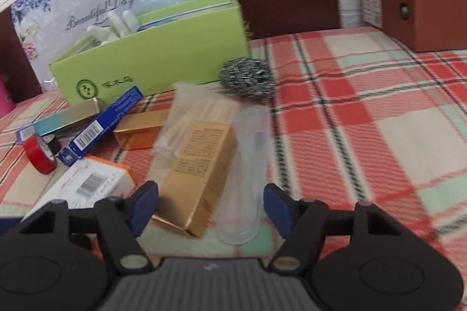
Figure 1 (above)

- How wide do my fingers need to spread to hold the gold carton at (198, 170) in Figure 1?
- ~3.8 cm.
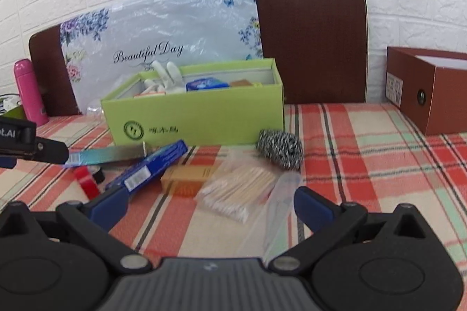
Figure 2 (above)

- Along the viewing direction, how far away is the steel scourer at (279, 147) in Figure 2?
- ~31.0 cm.
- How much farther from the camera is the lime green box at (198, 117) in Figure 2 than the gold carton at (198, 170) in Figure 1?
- 20.8 cm.
